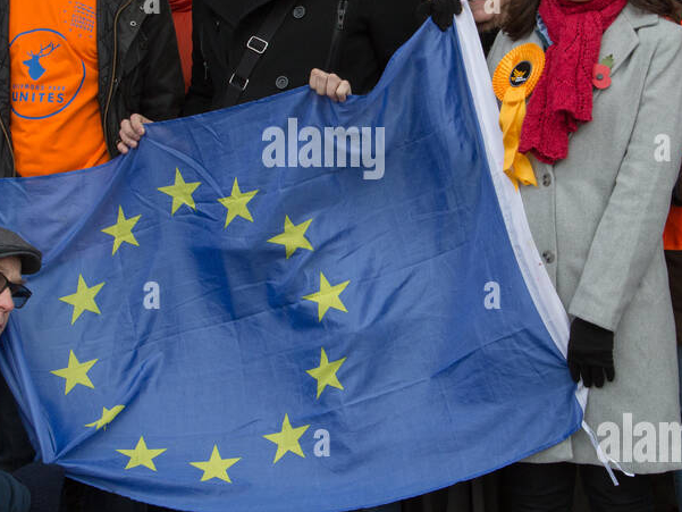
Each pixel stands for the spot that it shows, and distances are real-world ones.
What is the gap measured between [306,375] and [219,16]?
1191 millimetres

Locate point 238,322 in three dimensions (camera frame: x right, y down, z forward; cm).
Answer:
(-32, 21, 433)

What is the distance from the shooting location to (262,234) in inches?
171

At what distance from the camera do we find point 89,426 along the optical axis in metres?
4.19

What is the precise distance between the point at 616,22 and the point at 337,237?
1062 mm

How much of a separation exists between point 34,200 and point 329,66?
1.02 m

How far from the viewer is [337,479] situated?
13.4 ft

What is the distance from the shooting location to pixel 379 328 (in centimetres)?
420

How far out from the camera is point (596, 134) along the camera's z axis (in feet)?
13.0

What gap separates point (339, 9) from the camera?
4.29m

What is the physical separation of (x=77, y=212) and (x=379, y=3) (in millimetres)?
1158

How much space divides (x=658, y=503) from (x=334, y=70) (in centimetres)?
246

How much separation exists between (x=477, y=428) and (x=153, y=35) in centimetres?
165

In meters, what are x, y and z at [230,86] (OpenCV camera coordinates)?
(-0.35, -0.54, 4.45)

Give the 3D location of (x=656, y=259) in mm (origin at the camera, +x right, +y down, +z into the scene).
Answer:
(898, 9, 3968)

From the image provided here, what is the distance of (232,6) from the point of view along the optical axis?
14.4 feet

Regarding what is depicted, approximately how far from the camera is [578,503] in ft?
18.6

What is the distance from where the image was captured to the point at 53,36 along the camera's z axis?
4.41m
